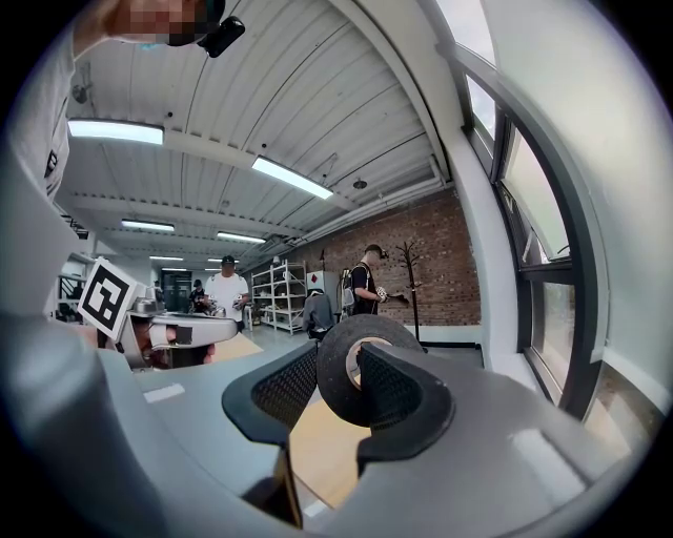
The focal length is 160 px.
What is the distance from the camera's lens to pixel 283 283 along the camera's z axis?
176.60 inches

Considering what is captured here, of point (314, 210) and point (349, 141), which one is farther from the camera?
point (314, 210)

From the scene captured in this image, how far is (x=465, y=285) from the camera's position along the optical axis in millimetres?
2008

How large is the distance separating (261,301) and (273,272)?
148.2 cm

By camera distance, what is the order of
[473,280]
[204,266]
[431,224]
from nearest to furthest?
1. [473,280]
2. [431,224]
3. [204,266]

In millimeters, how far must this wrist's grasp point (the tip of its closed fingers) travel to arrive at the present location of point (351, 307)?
1654

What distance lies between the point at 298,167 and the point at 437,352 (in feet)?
11.357

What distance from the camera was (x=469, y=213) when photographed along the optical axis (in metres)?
1.381

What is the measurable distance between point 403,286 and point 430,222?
3.917 ft

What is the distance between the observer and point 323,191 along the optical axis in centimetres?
217.5

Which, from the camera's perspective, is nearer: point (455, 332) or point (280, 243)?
point (455, 332)

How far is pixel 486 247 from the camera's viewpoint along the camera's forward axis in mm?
1060

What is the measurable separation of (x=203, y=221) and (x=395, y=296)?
4.167 metres

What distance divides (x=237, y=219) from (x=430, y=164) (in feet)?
13.043

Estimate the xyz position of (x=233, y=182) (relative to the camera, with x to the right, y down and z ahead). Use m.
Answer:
(-1.690, -1.334, 2.099)

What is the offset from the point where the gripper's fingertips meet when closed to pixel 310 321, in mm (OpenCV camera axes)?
(-469, 874, 2422)

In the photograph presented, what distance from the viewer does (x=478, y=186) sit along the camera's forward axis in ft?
3.538

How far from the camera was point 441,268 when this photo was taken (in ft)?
7.420

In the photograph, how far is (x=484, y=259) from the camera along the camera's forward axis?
109.3 centimetres

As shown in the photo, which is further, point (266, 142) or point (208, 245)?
point (208, 245)

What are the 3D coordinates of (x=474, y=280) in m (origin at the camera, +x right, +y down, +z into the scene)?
(1.998, 0.218, 1.921)

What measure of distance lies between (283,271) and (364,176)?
3433 millimetres

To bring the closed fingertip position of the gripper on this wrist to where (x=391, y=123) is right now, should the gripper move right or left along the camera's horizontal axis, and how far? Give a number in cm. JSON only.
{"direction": "right", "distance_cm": 61.4}

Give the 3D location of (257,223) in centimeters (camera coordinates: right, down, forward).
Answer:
(-202.1, -103.4, 357.5)

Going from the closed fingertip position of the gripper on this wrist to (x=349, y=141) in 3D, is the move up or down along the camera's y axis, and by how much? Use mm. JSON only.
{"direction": "up", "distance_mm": 1613}

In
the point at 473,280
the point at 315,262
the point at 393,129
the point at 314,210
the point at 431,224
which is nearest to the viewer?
the point at 393,129

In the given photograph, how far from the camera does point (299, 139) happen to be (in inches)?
62.09
